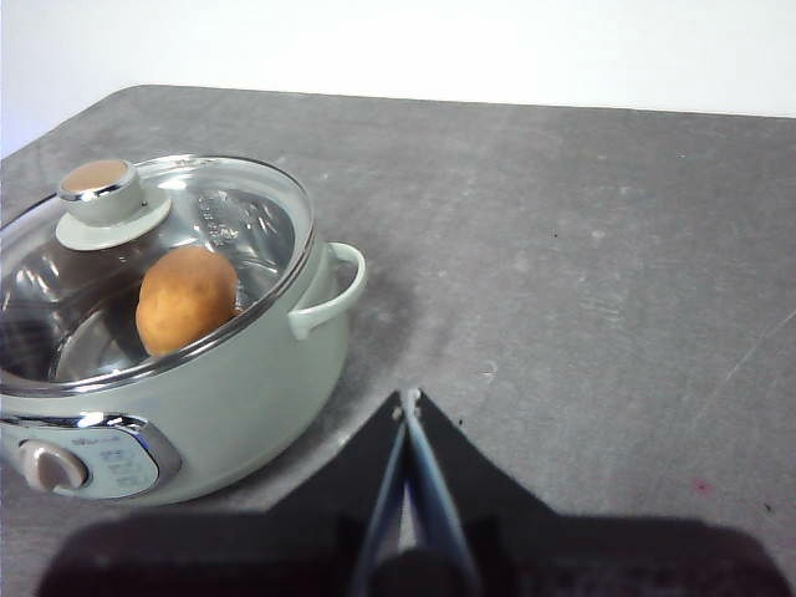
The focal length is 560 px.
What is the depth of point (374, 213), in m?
0.619
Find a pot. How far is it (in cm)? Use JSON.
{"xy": [106, 422], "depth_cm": 29.9}
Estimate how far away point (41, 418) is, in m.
0.297
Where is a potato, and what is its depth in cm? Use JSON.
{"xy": [187, 299], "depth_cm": 38.3}
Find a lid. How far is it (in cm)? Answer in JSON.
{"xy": [253, 229], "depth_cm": 43.8}
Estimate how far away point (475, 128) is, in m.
0.738
